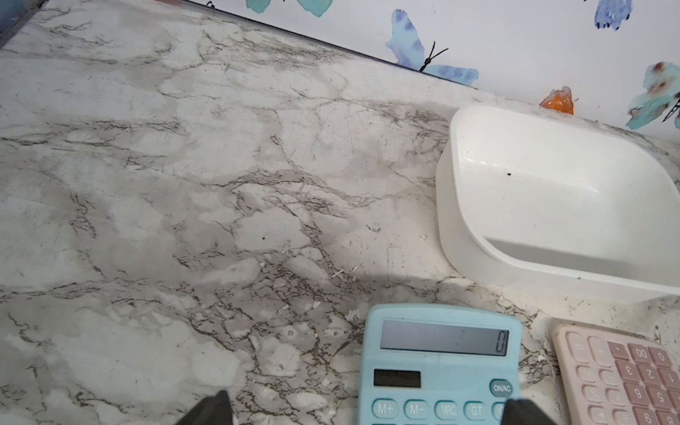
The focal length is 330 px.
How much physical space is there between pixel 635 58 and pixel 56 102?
634 millimetres

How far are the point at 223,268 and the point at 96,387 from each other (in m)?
0.10

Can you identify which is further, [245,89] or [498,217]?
[245,89]

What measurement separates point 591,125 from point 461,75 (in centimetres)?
20.3

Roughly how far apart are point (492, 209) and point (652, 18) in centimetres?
29.7

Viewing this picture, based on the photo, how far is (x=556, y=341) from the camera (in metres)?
0.27

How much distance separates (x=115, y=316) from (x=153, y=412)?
66mm

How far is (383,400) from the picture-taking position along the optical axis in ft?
0.70

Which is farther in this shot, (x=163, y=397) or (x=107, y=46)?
(x=107, y=46)

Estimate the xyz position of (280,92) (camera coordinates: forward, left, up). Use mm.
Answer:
(369, 62, 120)

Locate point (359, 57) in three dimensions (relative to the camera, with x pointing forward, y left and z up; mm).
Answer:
(424, -26, 181)

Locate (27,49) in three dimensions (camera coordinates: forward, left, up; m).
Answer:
(0.338, 0.288, 0.141)

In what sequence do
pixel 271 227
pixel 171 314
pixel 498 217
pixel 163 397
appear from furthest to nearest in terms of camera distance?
pixel 498 217, pixel 271 227, pixel 171 314, pixel 163 397

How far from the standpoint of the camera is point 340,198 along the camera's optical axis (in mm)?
315

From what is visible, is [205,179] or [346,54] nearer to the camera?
[205,179]

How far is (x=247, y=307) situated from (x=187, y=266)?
0.06m

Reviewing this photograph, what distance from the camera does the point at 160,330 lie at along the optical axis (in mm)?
238

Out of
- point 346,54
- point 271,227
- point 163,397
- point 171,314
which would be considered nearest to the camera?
point 163,397

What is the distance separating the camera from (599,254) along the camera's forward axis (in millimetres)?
329

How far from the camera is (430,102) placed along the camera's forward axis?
40.5 centimetres

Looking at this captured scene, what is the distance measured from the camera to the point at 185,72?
0.36 meters

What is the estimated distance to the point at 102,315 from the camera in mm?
237

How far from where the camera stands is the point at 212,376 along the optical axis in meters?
0.23
